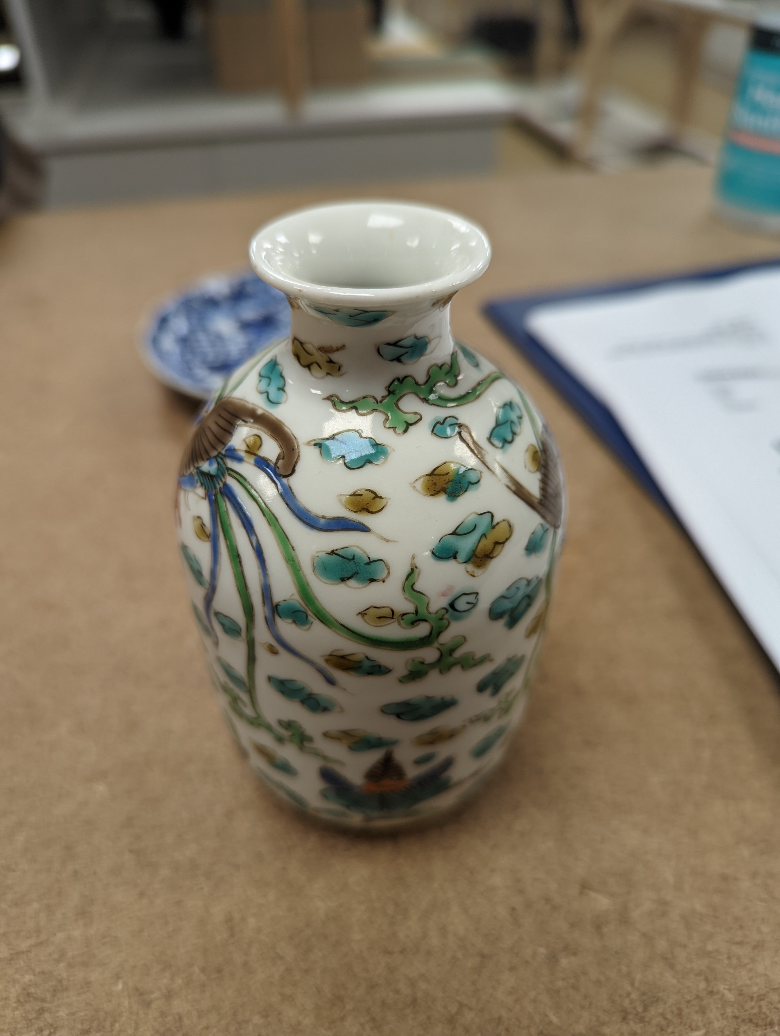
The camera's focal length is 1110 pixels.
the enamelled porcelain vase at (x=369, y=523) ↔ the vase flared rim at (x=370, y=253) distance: 2.5 inches
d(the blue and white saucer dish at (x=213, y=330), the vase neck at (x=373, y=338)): 9.2 inches
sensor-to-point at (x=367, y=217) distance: 9.6 inches
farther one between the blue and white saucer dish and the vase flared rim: the blue and white saucer dish
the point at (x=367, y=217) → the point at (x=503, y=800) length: 5.7 inches
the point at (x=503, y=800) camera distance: 10.9 inches
